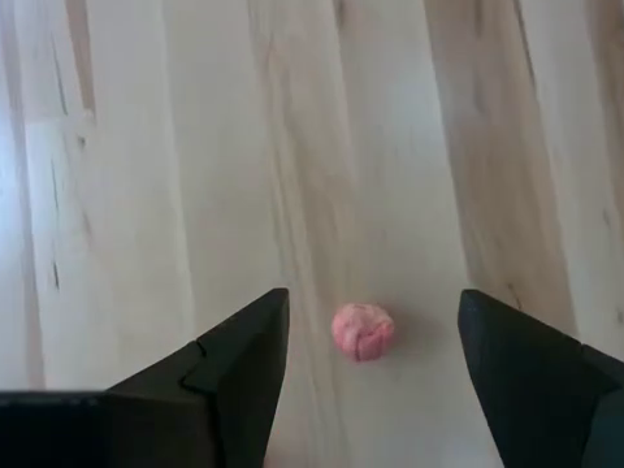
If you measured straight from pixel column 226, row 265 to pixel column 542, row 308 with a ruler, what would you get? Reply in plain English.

15 centimeters or so.

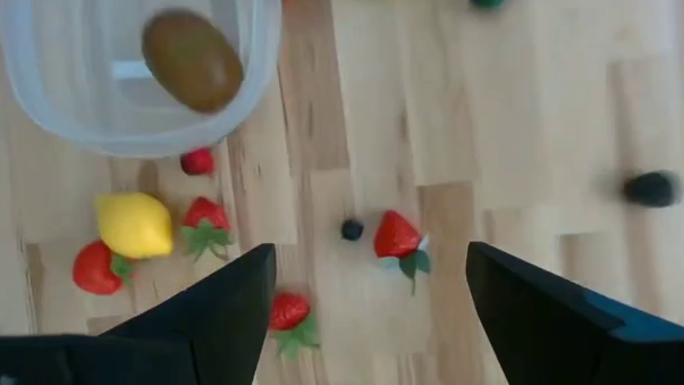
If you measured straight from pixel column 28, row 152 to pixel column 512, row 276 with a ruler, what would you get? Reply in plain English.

35 centimeters or so.

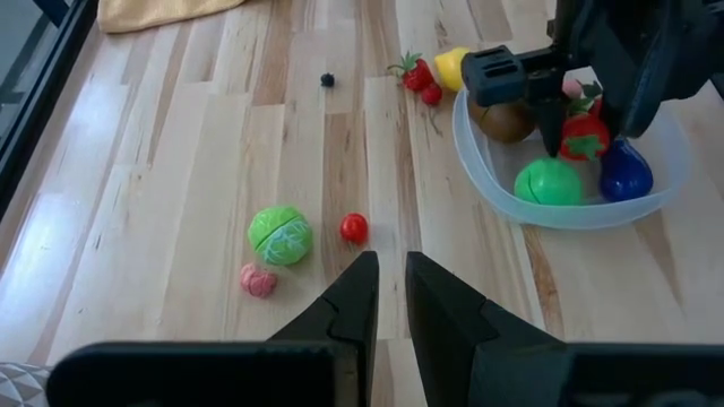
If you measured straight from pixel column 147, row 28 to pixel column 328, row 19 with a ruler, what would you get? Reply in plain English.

24 centimeters or so.

